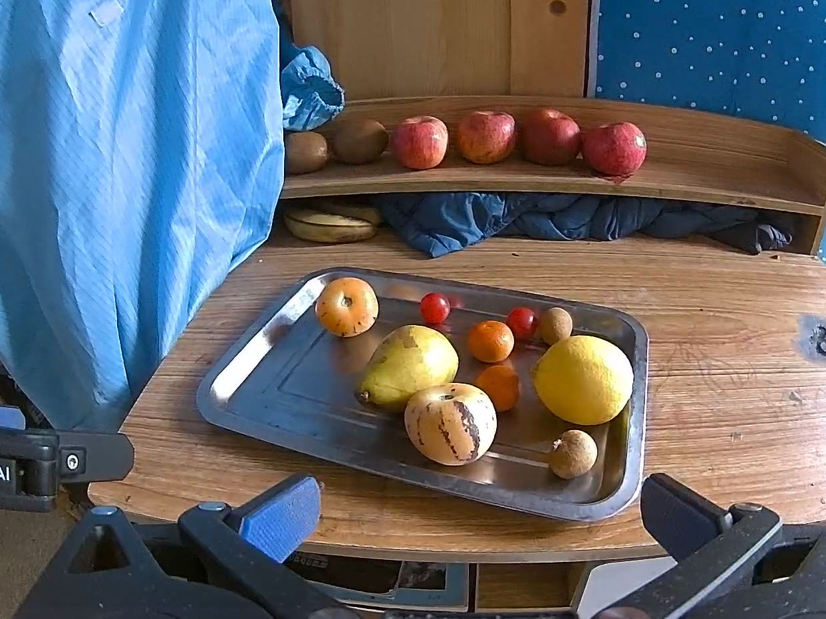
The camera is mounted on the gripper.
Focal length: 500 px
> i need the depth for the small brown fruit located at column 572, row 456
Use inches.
10.5 in
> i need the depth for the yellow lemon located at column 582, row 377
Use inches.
11.2 in
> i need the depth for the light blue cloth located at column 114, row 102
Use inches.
10.5 in
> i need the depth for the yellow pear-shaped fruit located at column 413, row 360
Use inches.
11.5 in
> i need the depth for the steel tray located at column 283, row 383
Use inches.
13.4 in
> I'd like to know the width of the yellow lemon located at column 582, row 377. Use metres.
0.057 m
